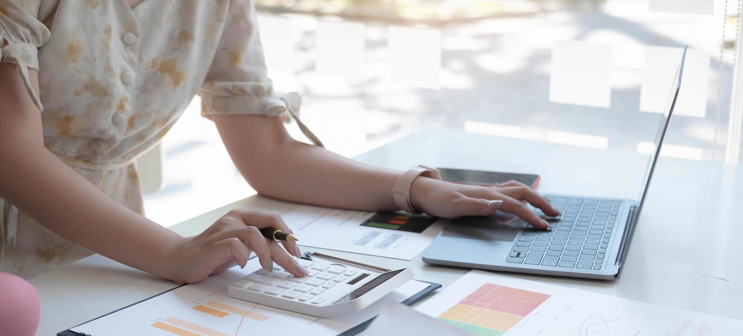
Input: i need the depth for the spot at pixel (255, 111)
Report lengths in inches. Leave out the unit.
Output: 53.1
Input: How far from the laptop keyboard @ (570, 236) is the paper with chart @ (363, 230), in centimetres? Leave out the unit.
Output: 24.3
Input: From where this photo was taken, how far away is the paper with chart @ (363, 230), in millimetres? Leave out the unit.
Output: 1222
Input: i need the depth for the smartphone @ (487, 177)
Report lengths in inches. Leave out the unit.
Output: 56.4
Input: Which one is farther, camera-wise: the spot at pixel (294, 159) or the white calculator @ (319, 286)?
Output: spot at pixel (294, 159)
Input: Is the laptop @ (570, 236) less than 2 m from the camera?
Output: yes
